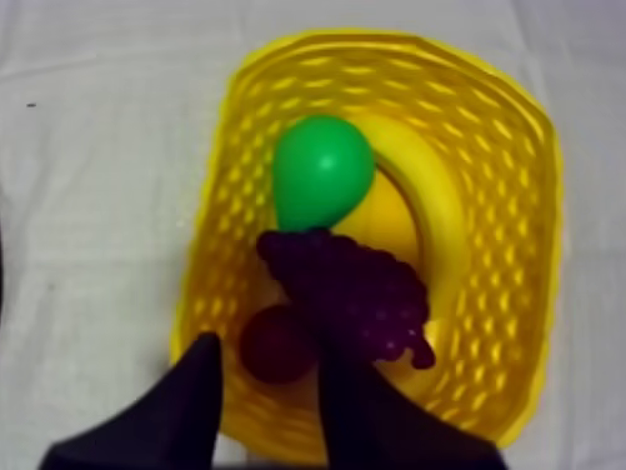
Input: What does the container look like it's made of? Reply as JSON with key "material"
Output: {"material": "plastic"}
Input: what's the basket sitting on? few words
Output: a white cloth
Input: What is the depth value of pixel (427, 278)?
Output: 30.5 centimetres
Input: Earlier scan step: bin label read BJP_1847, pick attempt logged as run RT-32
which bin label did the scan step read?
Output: BJP_1847
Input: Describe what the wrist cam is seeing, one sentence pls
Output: Dark gripper fingers reach into a yellow basket of toy-like fruit, including a green pear shape, a banana and purple grapes, on a white cloth.
